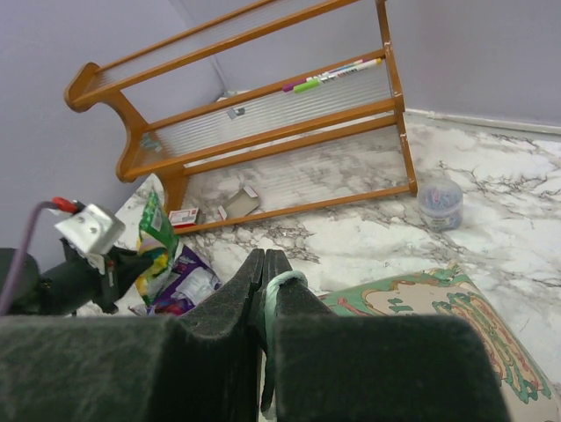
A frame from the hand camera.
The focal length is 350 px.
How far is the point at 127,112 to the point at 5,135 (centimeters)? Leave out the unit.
25.3
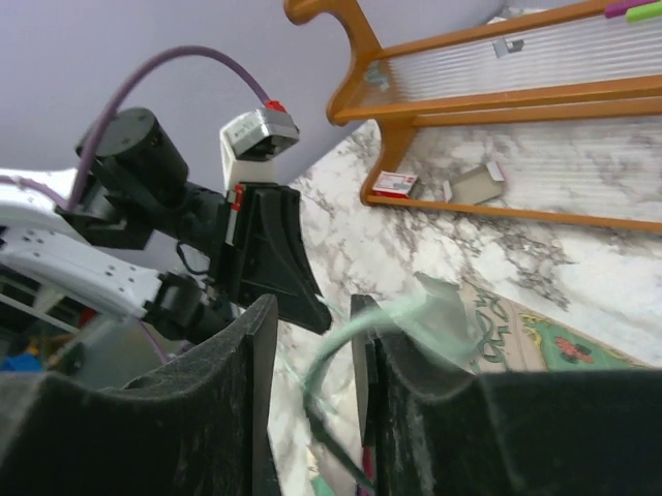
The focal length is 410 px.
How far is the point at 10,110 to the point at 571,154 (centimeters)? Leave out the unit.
82.3
